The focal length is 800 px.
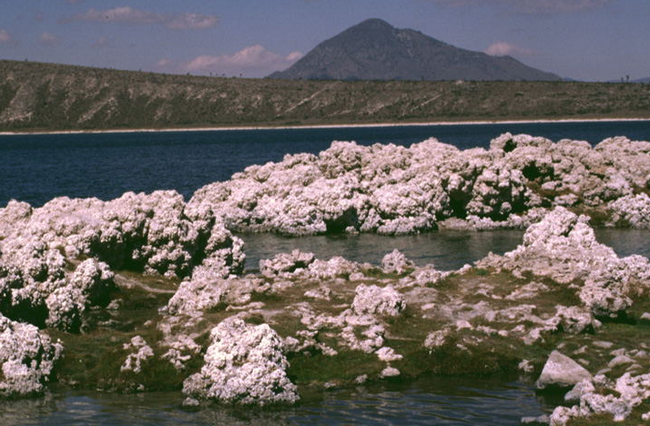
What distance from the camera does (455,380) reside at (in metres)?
15.4

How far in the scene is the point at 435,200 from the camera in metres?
38.1

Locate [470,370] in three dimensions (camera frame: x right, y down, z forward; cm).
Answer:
(281, 305, 1570)

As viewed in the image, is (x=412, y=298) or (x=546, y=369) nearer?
(x=546, y=369)

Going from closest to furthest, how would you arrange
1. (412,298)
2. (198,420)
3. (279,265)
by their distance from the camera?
(198,420), (412,298), (279,265)

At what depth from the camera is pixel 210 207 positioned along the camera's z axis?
25387mm

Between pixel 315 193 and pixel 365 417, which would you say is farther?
pixel 315 193

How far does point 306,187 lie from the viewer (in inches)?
1520

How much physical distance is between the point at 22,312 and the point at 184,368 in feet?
17.7

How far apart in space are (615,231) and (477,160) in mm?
7140

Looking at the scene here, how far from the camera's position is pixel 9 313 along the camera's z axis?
60.6 ft

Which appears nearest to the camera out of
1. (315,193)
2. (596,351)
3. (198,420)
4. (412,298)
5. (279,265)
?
(198,420)

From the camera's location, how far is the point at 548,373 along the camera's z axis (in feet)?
47.6

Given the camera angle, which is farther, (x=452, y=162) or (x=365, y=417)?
(x=452, y=162)

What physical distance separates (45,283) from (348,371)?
322 inches

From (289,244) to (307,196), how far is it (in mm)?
4525

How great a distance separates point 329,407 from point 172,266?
1112 cm

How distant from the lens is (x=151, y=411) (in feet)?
45.8

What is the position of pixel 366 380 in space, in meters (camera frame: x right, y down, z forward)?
(0.78, 3.17, 15.38)

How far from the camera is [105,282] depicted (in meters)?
20.7

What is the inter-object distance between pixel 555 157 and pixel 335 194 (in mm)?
13326

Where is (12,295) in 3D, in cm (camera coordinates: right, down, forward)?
(-721, 190, 1840)

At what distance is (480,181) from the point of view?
125ft
